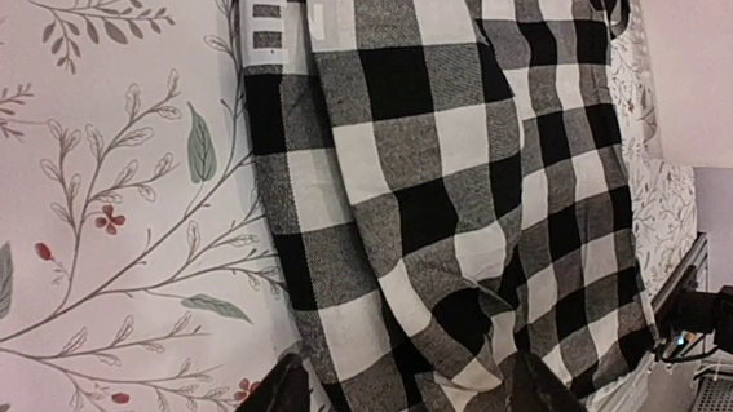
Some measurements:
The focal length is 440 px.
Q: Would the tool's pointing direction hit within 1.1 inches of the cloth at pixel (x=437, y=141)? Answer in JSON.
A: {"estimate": true}
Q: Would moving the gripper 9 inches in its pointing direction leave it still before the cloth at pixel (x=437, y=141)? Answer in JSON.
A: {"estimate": false}
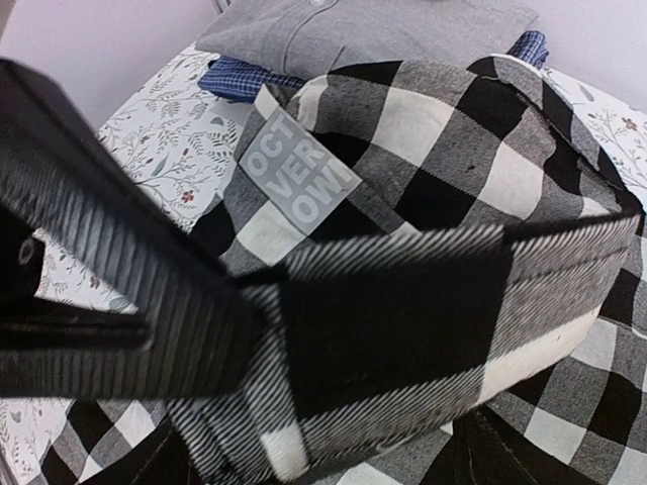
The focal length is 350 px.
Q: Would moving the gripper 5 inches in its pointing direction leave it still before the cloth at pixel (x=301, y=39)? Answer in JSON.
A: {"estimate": true}
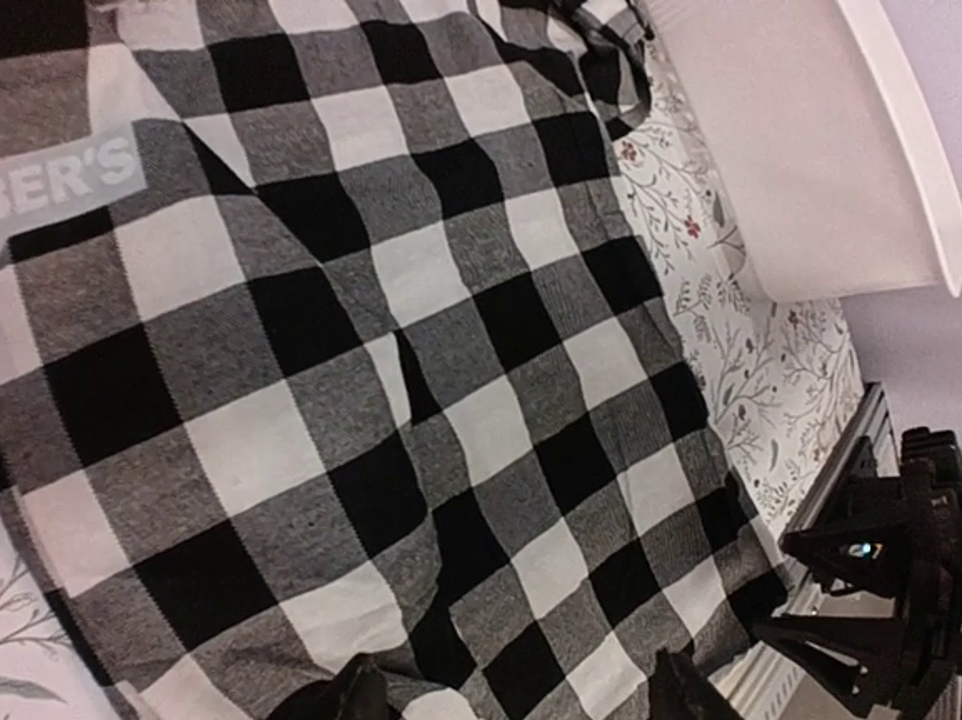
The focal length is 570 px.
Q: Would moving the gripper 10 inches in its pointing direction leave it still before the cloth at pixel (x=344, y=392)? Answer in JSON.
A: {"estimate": false}
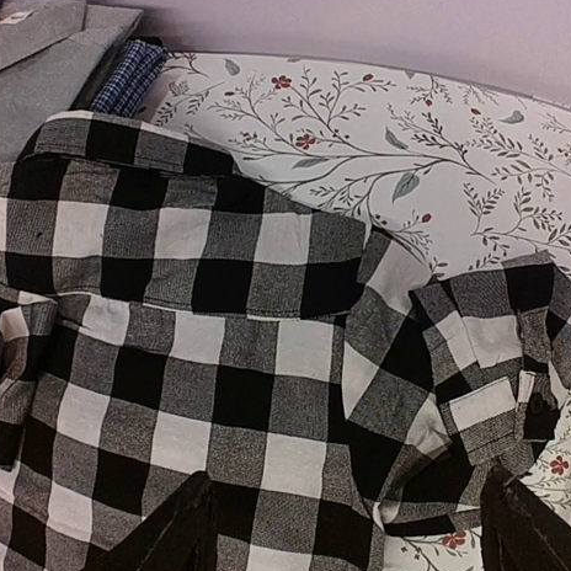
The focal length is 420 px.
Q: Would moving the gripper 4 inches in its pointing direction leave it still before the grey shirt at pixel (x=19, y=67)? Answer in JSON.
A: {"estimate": true}
